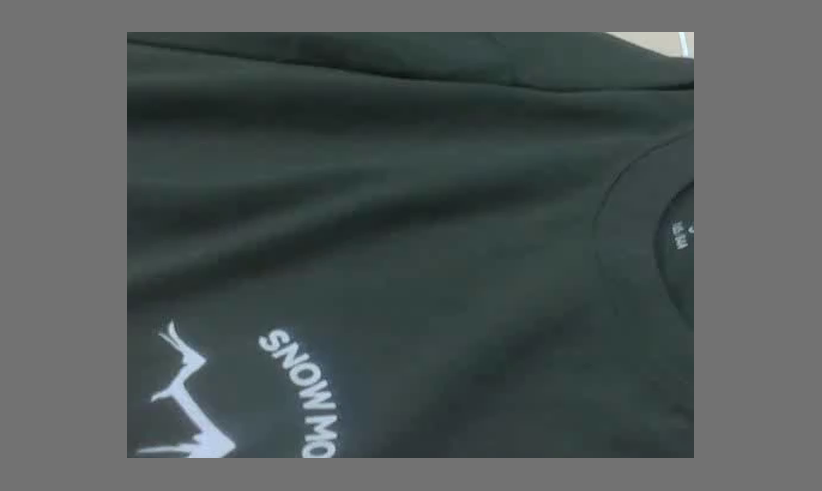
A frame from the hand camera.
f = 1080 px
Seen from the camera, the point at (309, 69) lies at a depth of 0.43 meters.
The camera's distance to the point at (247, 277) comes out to 0.34 meters.
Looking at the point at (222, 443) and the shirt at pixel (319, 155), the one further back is the shirt at pixel (319, 155).
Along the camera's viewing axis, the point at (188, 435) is 0.29 meters out.
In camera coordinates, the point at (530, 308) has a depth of 0.34 meters.
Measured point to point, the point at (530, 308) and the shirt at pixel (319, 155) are 0.11 meters apart.
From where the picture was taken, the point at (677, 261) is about 0.36 meters away.
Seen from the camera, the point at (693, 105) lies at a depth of 0.42 meters.
